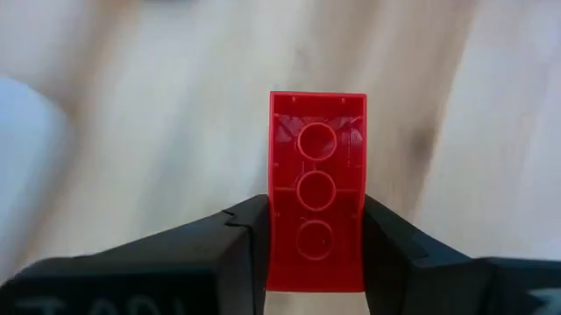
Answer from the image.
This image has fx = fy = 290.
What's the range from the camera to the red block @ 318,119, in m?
Approx. 0.099m.

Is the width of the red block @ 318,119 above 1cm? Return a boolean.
True

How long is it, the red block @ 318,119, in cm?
Approx. 6.7cm.

